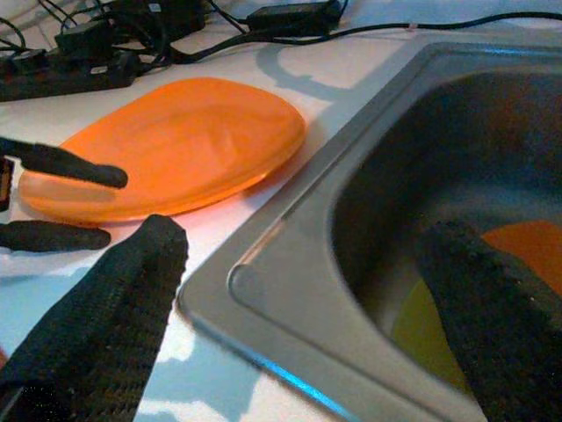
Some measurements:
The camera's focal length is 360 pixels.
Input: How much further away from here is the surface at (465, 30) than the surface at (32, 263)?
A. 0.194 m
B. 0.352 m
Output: A
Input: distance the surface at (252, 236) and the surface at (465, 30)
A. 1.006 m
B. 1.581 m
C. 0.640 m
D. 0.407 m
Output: D
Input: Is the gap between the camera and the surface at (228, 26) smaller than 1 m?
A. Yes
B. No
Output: A
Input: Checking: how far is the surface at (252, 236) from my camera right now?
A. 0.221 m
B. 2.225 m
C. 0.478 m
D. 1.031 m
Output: A
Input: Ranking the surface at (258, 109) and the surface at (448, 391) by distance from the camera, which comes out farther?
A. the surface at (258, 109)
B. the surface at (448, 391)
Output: A
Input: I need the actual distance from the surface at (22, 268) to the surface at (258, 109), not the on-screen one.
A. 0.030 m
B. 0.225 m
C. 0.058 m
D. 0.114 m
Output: B
